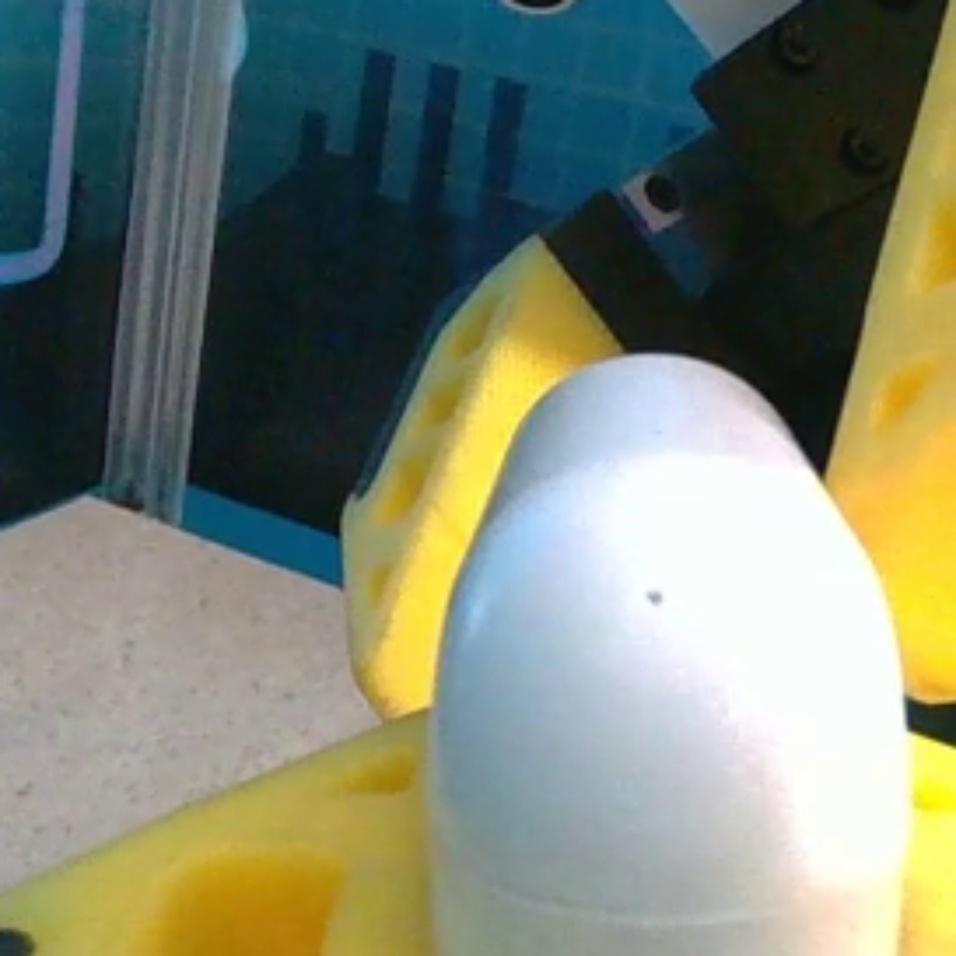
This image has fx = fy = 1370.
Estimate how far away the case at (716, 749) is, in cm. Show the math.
True span: about 2.0 cm
Edges: (428, 749), (908, 749)
Span in the image = 908 - 428 = 480 px
Distance from the camera = focal length * true span / span in the image = 1370 * 2.0 / 480 = 5.7 cm
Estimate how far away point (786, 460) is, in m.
0.069
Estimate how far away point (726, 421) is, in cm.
6.9
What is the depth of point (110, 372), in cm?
86.1
